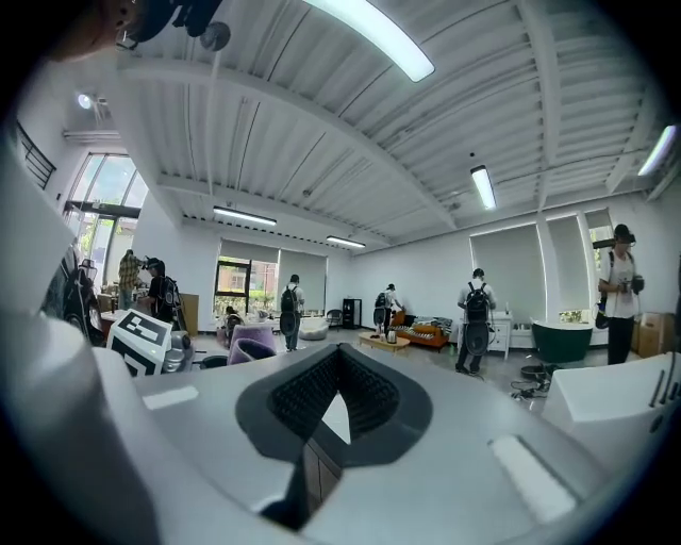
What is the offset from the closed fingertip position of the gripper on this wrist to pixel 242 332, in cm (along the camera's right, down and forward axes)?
(-11.6, 2.6, 6.8)

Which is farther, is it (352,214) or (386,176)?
(352,214)

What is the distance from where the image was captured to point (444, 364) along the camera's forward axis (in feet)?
7.330

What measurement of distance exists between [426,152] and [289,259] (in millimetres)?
4418

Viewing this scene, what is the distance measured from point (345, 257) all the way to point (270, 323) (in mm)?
3445

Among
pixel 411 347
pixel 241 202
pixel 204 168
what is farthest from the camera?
pixel 411 347

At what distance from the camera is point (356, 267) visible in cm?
577.0

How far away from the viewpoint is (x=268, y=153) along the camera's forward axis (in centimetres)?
166.0

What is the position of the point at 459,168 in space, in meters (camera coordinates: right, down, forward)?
(1.619, -1.372, 1.709)

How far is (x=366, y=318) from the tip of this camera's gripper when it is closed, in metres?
5.433

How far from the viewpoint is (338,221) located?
357.0 cm

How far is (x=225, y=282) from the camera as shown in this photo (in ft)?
12.651

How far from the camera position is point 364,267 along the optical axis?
18.102 feet

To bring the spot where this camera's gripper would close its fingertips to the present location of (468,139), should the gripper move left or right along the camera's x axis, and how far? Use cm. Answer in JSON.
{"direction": "right", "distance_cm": 144.6}

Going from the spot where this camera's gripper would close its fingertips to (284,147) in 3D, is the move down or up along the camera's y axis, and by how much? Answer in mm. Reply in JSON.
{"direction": "up", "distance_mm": 1488}

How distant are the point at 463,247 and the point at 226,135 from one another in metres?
4.742

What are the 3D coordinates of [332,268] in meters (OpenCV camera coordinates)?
(-0.302, 0.004, 5.681)

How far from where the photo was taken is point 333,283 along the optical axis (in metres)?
5.662

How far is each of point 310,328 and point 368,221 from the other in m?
3.125

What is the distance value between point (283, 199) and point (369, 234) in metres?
2.340

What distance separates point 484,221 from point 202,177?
532.3cm

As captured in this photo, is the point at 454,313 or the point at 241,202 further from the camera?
the point at 454,313

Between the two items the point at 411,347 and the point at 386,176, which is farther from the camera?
the point at 411,347

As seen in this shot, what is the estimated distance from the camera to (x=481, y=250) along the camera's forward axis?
2.972m

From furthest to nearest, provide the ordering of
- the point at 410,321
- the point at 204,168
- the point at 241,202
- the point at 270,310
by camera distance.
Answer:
the point at 270,310 → the point at 410,321 → the point at 241,202 → the point at 204,168

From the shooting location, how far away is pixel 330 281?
5.592 metres

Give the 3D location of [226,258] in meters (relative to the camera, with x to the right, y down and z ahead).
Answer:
(-3.167, -0.290, 3.898)
